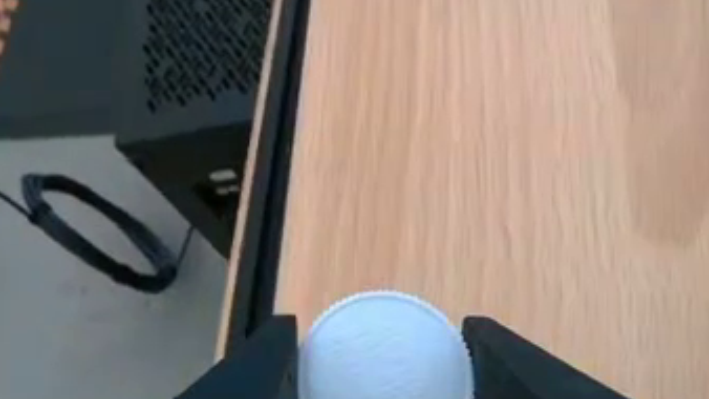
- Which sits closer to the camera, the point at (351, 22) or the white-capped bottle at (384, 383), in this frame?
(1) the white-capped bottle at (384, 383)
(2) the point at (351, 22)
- 1
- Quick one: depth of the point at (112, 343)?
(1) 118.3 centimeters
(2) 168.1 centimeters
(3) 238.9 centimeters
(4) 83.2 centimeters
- 1
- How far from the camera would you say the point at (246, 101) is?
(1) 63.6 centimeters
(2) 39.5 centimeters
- 1
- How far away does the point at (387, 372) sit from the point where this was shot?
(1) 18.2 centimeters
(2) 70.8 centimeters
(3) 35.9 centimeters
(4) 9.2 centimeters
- 4
